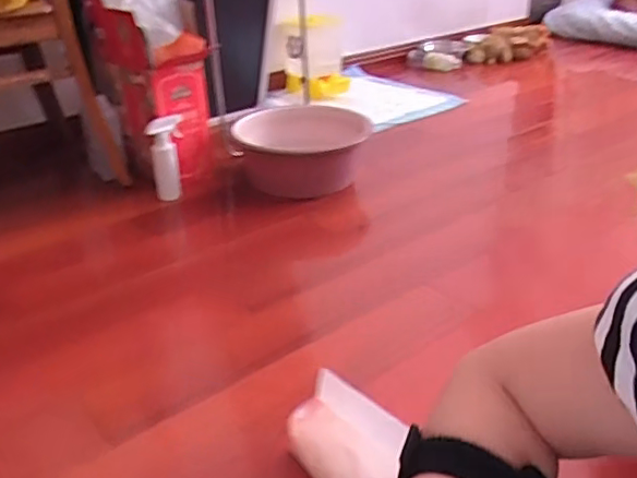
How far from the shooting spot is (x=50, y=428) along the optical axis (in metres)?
0.830

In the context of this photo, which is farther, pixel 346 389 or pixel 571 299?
pixel 571 299

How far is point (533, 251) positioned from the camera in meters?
1.251

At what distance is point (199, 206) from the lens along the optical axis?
4.983 ft

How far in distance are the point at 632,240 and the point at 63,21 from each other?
132.4 cm

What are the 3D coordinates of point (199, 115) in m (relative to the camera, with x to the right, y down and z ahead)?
(-0.300, -0.311, 1.561)

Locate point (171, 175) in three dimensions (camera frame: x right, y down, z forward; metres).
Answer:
(-0.350, -0.152, 1.482)

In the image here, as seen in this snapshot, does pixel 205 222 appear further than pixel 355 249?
Yes

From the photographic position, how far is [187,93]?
1.520m

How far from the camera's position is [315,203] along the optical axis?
4.706 feet

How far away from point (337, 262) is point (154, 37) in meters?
0.659

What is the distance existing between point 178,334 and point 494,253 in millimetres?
623

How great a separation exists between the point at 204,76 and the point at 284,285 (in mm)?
654

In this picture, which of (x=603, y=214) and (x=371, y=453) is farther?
(x=603, y=214)

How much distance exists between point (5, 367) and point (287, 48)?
5.150ft

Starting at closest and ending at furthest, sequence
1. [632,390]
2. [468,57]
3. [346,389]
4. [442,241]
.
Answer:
[632,390] → [346,389] → [442,241] → [468,57]

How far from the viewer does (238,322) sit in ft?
3.484

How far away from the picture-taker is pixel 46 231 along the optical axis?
55.71 inches

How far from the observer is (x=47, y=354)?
1026 mm

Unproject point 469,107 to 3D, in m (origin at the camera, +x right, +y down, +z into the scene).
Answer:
(0.506, -0.441, 2.120)

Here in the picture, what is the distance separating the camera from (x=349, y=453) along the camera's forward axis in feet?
2.264

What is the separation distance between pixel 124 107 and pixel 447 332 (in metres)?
0.996

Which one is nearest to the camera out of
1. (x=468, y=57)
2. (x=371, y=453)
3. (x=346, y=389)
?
(x=371, y=453)
